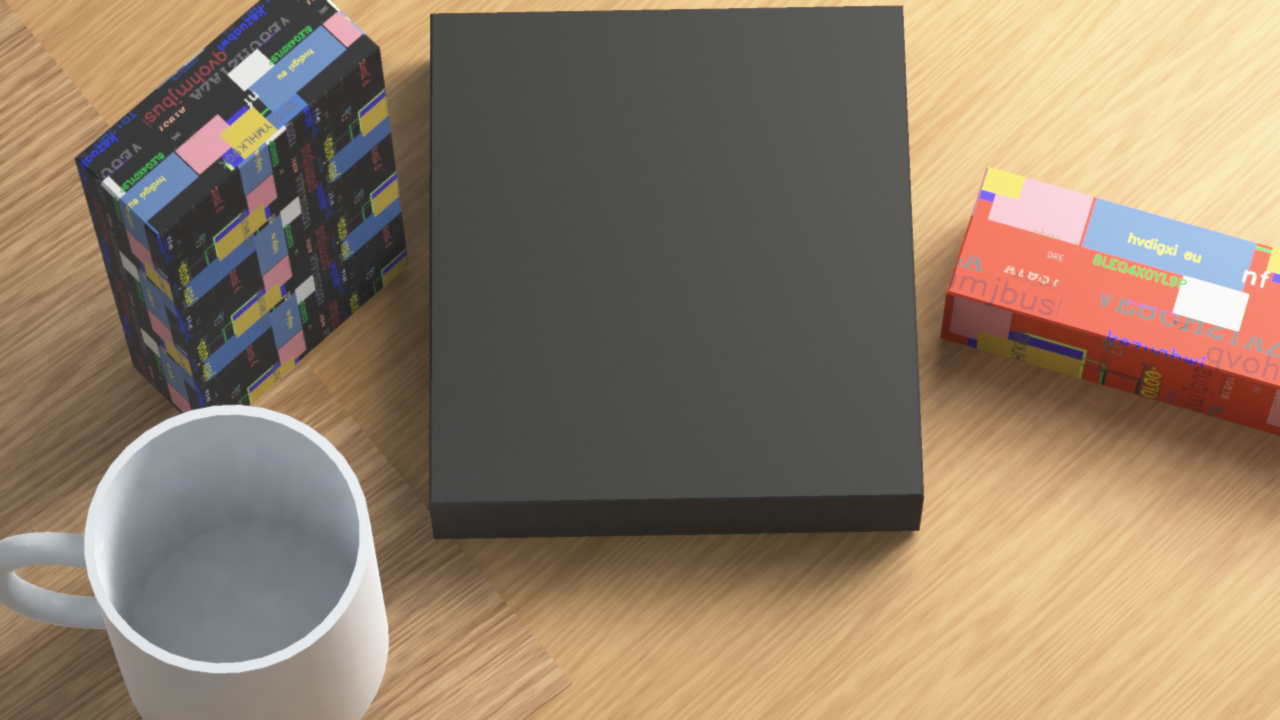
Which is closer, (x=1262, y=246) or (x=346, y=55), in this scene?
(x=346, y=55)

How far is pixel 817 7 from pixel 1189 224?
0.463 ft

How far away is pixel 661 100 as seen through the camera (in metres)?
1.47

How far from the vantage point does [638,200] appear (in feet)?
4.78

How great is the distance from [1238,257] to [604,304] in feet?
0.66

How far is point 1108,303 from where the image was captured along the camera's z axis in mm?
1436

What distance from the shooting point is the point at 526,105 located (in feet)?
4.82

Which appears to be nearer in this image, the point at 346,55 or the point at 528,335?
the point at 346,55

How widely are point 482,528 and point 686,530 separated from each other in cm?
6.4

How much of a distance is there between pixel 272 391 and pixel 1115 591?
27.6cm

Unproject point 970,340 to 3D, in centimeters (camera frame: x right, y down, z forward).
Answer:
(10.6, -0.6, 146.6)

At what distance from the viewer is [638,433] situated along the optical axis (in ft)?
4.68

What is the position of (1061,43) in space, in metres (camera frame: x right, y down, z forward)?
(0.140, -0.105, 1.513)

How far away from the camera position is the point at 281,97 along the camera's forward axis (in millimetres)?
1330

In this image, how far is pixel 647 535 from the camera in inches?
56.89

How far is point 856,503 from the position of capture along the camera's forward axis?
1422mm

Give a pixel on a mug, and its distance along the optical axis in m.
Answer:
[224, 572], 1.438 m
